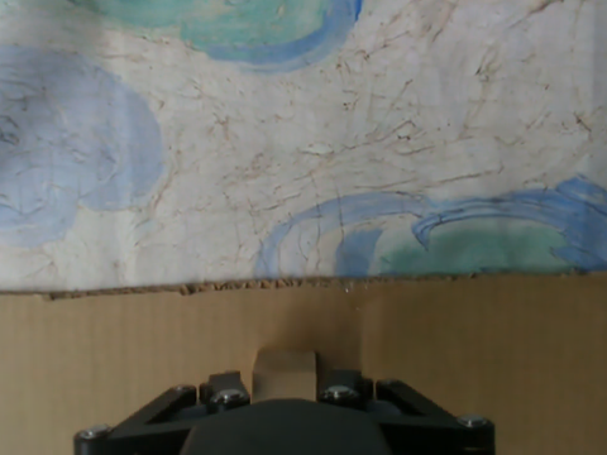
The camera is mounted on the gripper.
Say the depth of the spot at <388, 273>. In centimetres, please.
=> approx. 30.5 centimeters
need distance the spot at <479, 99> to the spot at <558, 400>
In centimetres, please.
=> approx. 16.4 centimeters
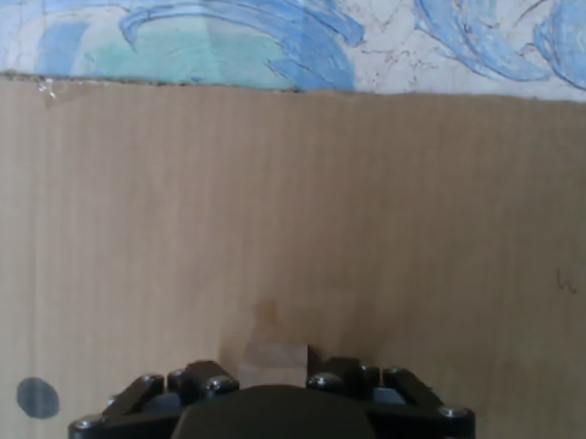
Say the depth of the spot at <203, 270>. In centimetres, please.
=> approx. 28.1 centimeters
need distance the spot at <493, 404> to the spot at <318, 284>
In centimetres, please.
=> approx. 10.7 centimeters
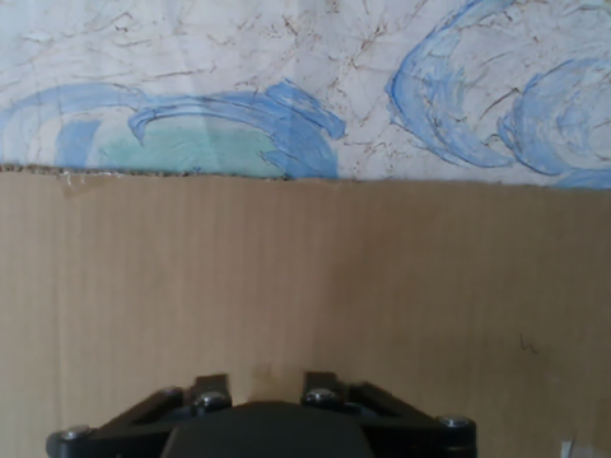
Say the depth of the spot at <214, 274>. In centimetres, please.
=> approx. 32.5 centimeters
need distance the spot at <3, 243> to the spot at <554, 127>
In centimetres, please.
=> approx. 31.3 centimeters
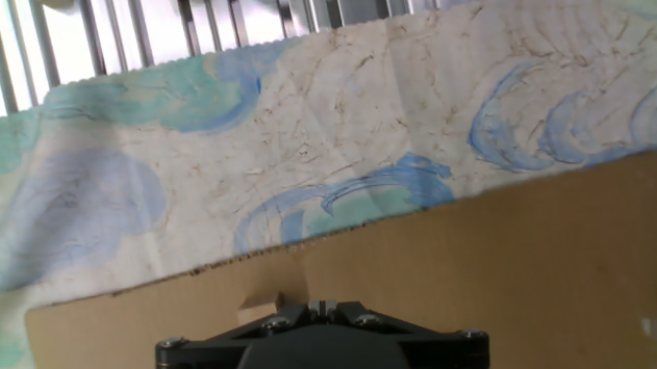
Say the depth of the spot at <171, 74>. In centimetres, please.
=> approx. 40.5 centimeters
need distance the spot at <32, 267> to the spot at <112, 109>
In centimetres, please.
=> approx. 15.2 centimeters
